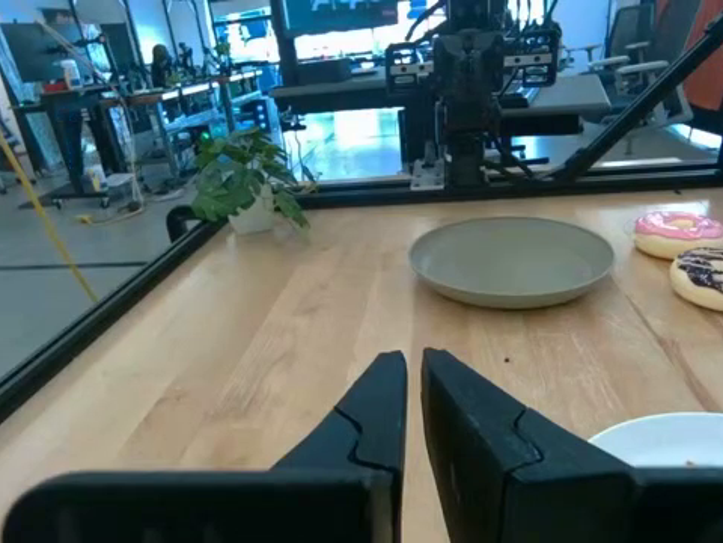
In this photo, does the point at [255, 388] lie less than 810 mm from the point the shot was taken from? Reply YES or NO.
YES
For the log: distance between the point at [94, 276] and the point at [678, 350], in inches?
About 110 in, straight-line.
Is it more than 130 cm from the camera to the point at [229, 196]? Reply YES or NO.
NO
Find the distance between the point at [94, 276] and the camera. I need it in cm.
Maybe 259 cm.
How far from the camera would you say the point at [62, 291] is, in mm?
It's roughly 2466 mm from the lens.
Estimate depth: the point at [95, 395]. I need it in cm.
Estimated at 38 cm.
